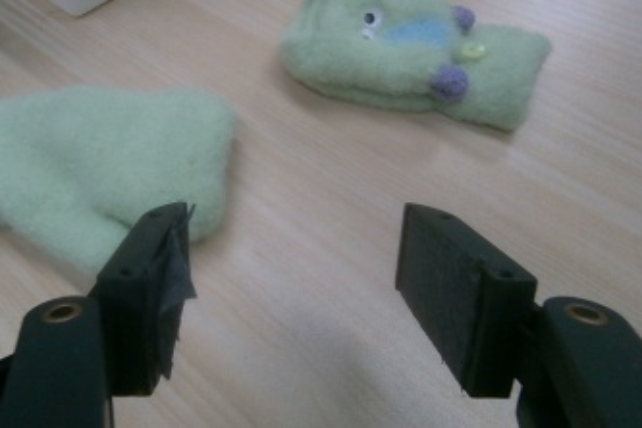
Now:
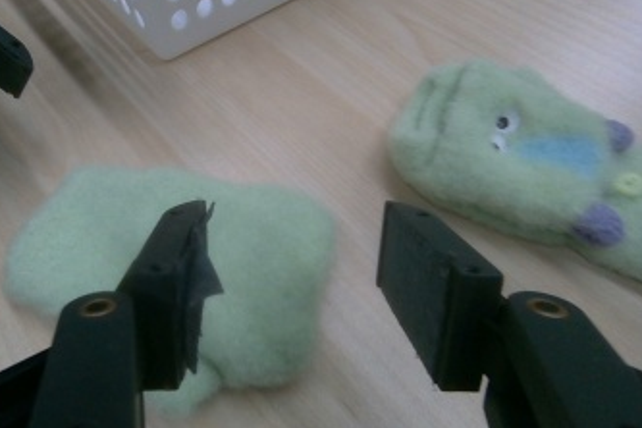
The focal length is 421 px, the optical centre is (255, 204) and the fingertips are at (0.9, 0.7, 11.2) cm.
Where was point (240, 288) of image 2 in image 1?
[150, 160]
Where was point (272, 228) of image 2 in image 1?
[176, 116]
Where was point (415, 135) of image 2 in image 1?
[296, 35]
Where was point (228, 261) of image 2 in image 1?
[139, 142]
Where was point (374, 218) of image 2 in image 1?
[275, 114]
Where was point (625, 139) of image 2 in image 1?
[467, 18]
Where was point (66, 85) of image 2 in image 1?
out of view
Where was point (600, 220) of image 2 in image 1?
[449, 75]
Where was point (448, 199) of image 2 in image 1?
[329, 81]
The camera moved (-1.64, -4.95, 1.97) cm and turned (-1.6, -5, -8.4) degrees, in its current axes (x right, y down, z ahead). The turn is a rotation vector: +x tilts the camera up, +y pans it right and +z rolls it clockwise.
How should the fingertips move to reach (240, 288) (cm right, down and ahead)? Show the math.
In image 1: (150, 160)
Lens distortion: small
Without the rotation = (150, 160) rotated by (1.6, 5, 8.4) degrees = (196, 137)
Shift in y = 137 - 288 = -151 px
Pixels from centre = 137 - 204 = -67 px
Depth = (focal length × move down - pixels from centre × move ahead) / shift = (421 × (-4.95) - (-67) × 1.97) / (-151) = (-2083.95 - (-131.99)) / (-151) = -1951.96 / (-151) = 12.9 cm
Right of the camera = (x - centre x) × depth / focal length = (240 - 255) × 12.9 / 421 = -0.5 cm
Down from the camera = (y - centre y) × depth / focal length = (288 - 204) × 12.9 / 421 = 2.6 cm
From the fingertips = (right, down, depth) - fingertips = (-0.5, 2.6, 12.9) - (0.9, 0.7, 11.2) = (-1.4, 1.9, 1.7) cm
If I closed now, would that point be between the fingertips? no
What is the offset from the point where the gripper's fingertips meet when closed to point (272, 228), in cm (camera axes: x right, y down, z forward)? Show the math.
In image 1: (176, 116)
Lens distortion: small
Without the rotation = (176, 116) rotated by (1.6, 5, 8.4) degrees = (227, 97)
Shift in y = 97 - 228 = -131 px
Pixels from centre = 97 - 204 = -107 px
Depth = (focal length × move down - pixels from centre × move ahead) / shift = (421 × (-4.95) - (-107) × 1.97) / (-131) = (-2083.95 - (-210.79)) / (-131) = -1873.16 / (-131) = 14.3 cm
Right of the camera = (x - centre x) × depth / focal length = (272 - 255) × 14.3 / 421 = 0.6 cm
Down from the camera = (y - centre y) × depth / focal length = (228 - 204) × 14.3 / 421 = 0.8 cm
From the fingertips = (right, down, depth) - fingertips = (0.6, 0.8, 14.3) - (0.9, 0.7, 11.2) = (-0.3, 0.1, 3.1) cm
If I closed now, would that point be between the fingertips? no
